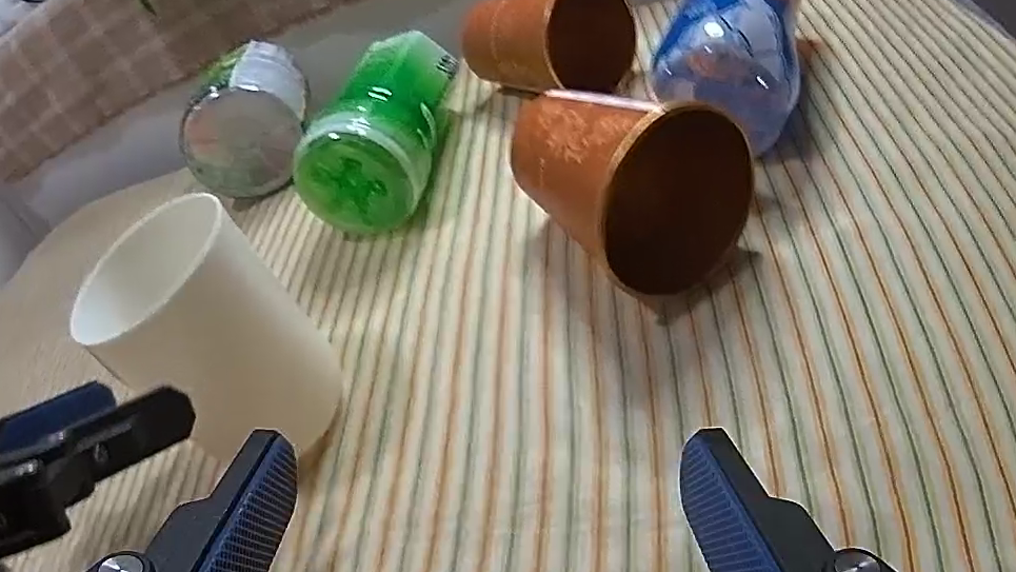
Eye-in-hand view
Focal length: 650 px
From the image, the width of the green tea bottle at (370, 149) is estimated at 6cm.
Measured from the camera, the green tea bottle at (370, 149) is 30cm away.
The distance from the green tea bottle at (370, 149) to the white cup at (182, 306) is 13cm.
